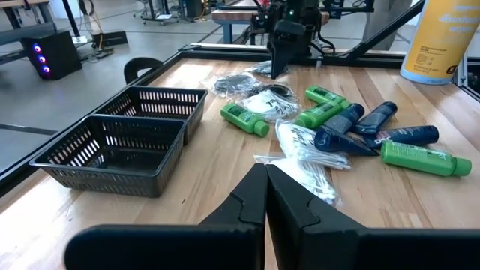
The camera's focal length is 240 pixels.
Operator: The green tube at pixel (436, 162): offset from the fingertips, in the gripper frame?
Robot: Using the gripper's own axes, the move from the fingertips to the green tube at pixel (436, 162) is 25.0 cm to the right, 8.7 cm down and 19.5 cm forward.
